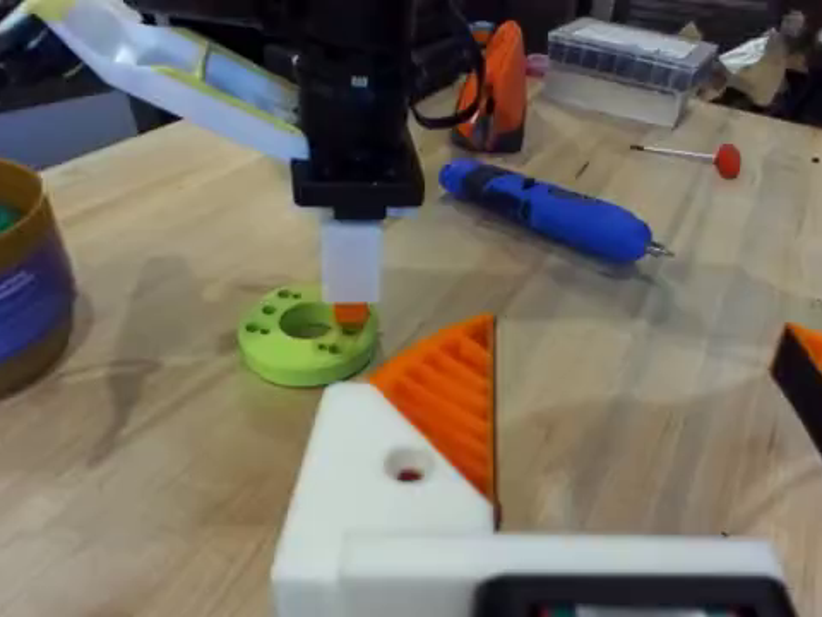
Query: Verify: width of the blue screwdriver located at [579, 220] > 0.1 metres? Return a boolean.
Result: False
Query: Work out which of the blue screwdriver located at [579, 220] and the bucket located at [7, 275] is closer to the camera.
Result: the bucket
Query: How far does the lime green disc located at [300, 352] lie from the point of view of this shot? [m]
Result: 0.384 metres or so.
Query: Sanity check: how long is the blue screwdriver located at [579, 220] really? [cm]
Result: Best guess, 22.1 centimetres.
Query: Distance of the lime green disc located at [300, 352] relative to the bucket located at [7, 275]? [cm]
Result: Best guess: 15.4 centimetres.
